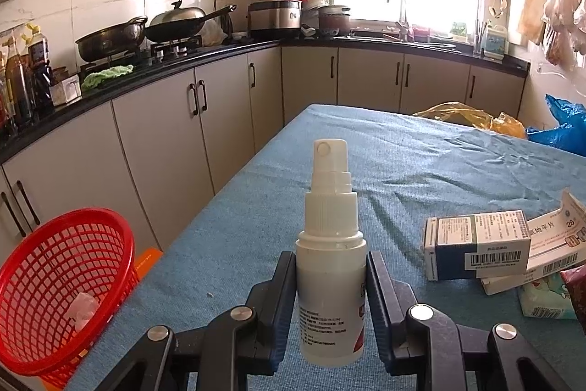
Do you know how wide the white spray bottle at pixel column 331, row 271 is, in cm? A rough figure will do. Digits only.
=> 3
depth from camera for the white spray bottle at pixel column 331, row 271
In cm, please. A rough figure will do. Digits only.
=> 10
